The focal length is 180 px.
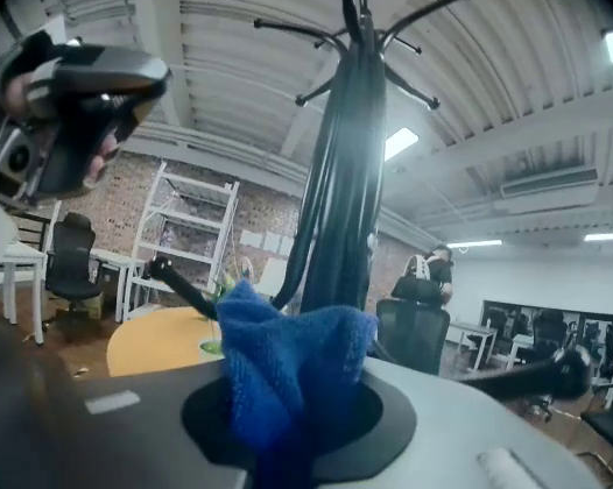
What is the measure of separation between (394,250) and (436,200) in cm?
143.4

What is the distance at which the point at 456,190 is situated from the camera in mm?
2439

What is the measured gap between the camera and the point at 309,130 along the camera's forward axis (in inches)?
88.13

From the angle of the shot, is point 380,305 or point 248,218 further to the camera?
point 248,218

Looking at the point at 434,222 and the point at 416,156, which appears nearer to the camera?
the point at 416,156

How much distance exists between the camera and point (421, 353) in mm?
883

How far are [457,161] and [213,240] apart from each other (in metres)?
3.401

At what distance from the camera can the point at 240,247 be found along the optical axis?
258.9 cm

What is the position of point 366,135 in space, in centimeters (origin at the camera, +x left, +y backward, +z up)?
(-4.8, -12.8, 8.8)

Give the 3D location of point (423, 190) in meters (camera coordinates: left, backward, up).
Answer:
(-2.073, -2.778, 0.999)

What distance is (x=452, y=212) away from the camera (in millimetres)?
2859

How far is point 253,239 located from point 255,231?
0.134 metres

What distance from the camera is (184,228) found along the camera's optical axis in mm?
2293

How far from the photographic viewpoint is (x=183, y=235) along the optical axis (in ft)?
7.482

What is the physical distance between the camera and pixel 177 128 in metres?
1.894

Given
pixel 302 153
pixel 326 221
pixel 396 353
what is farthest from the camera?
pixel 302 153

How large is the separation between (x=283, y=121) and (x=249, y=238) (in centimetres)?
173.2
